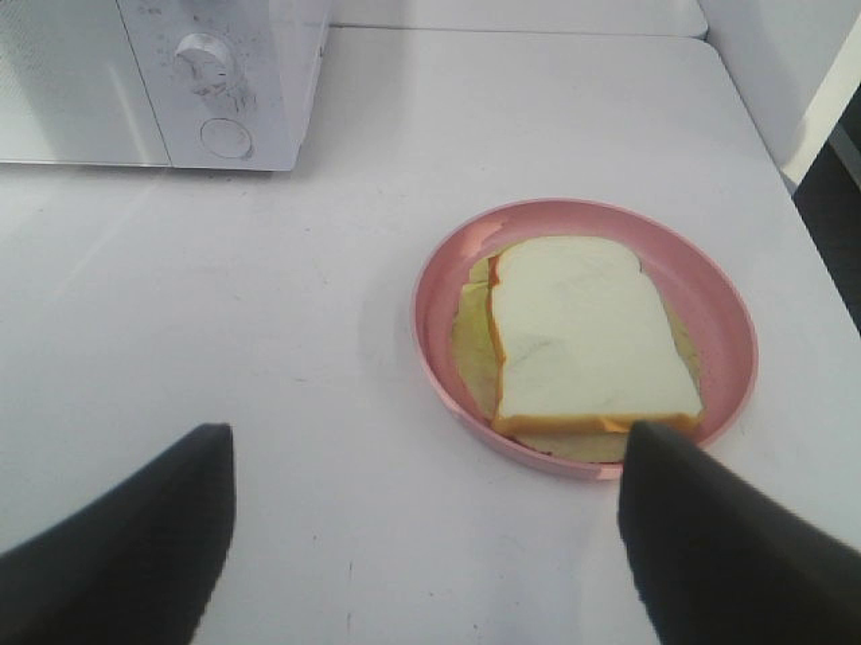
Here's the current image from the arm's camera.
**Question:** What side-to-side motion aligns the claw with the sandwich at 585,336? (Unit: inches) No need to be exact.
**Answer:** right: 4 in

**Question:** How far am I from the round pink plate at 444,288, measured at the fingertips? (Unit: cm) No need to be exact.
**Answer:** 33 cm

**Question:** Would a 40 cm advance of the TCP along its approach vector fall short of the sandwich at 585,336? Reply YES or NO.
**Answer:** NO

